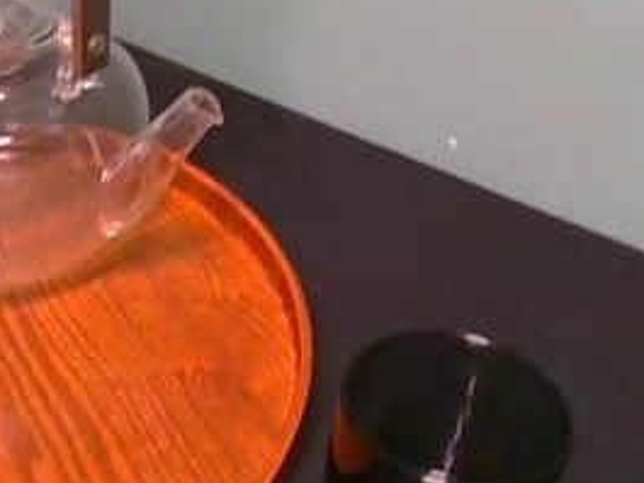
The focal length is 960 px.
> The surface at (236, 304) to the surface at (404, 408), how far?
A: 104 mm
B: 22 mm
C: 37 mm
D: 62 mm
A
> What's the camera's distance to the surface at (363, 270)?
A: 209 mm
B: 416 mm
B
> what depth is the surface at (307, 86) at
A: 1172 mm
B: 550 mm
B
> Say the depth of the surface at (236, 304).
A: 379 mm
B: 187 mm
A
